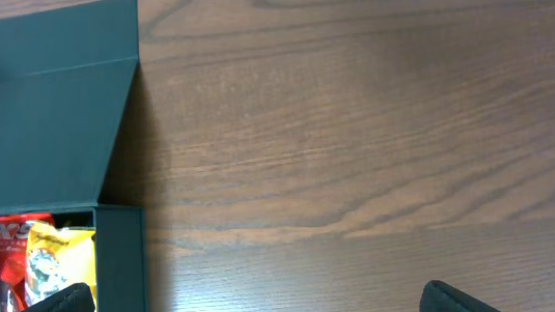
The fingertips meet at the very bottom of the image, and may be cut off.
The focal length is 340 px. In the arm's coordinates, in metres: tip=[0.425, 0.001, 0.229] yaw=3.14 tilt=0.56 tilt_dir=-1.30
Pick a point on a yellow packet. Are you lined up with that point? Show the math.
Yellow packet: at (60, 249)
Where the gripper would land: (293, 247)
Error right in the image ≈ -0.191 m
Error up in the image ≈ 0.000 m
Image right, in the arm's axes = (cos(yaw), sin(yaw)) = (cos(3.14), sin(3.14)) = (-1.000, 0.002)
Image up, in the arm's axes = (-sin(yaw), cos(yaw)) = (-0.002, -1.000)
Move = error right * image right + error up * image up = -0.191 * (-1.000, 0.002) + 0.000 * (-0.002, -1.000) = (0.191, 0.000) m
New position = tip + move = (0.425, 0.001) + (0.191, 0.000) = (0.616, 0.001) m
Distance to move = sqrt(0.191^2 + 0.000^2) = 0.191 m
Lined up (within 0.02 m)? 0.191 >= 0.02, so no
